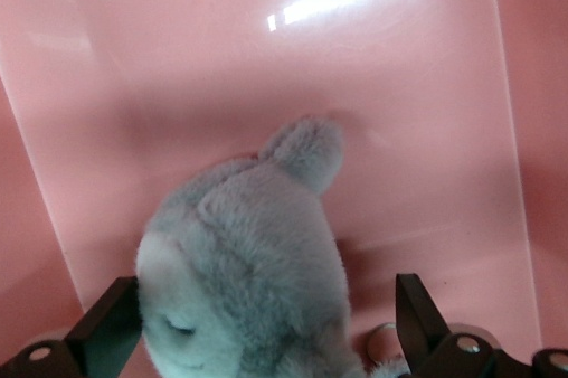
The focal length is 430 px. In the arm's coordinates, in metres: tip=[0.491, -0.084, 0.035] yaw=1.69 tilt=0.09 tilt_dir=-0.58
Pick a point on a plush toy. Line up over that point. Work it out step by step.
Plush toy: at (244, 292)
Going straight down, the gripper lands at: (268, 283)
Offset right in the picture ≈ -0.002 m
Offset up in the picture ≈ 0.017 m, ignoring height (the point only appears below the landing spot because of the viewpoint)
Picture right, in the arm's axes = (cos(yaw), sin(yaw)) = (cos(1.69), sin(1.69)) = (-0.119, 0.993)
Picture up, in the arm's axes = (-sin(yaw), cos(yaw)) = (-0.993, -0.119)
Move = offset right * picture right + offset up * picture up = -0.002 * (-0.119, 0.993) + 0.017 * (-0.993, -0.119) = (-0.017, -0.004) m
New position = tip + move = (0.491, -0.084) + (-0.017, -0.004) = (0.474, -0.088) m
Length of the move = sqrt((-0.017)^2 + (-0.004)^2) = 0.017 m
Lined up to begin with (within 0.02 m)? 0.017 < 0.02, so yes
